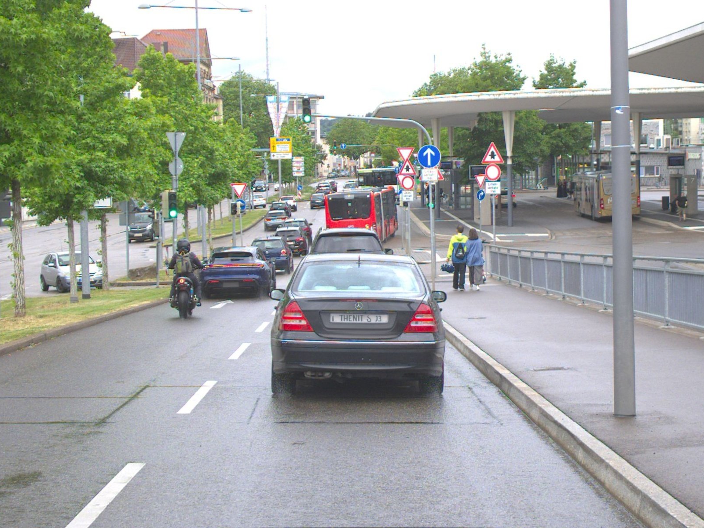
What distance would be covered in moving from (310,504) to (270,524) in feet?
2.33

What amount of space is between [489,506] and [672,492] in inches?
42.2

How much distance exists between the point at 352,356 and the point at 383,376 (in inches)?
13.5

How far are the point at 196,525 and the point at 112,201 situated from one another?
33838 millimetres

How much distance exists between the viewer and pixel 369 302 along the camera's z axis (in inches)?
539

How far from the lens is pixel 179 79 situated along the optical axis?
2157 inches

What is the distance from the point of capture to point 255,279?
130 ft

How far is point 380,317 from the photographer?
13.7m

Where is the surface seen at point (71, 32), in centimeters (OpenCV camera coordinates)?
(-482, -394, 2592)

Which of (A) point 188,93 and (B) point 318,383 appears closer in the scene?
(B) point 318,383

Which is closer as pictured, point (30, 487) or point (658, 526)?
point (658, 526)

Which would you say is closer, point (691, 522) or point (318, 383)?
point (691, 522)

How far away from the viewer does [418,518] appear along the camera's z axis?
27.3ft

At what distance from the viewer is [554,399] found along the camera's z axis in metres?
13.1

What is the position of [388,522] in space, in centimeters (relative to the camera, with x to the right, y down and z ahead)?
(20, 140, 823)

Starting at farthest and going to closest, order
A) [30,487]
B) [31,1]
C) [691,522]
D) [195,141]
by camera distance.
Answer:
[195,141], [31,1], [30,487], [691,522]

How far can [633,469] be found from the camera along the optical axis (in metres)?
9.07

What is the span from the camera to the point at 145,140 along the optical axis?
144ft

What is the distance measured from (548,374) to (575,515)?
6.86m

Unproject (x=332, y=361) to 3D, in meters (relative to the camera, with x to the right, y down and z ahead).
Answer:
(-0.17, 0.87, 13.69)

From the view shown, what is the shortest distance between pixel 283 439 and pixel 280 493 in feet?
7.85

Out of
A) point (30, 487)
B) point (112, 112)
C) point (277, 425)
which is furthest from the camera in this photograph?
point (112, 112)

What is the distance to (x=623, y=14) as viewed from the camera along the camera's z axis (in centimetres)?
1109
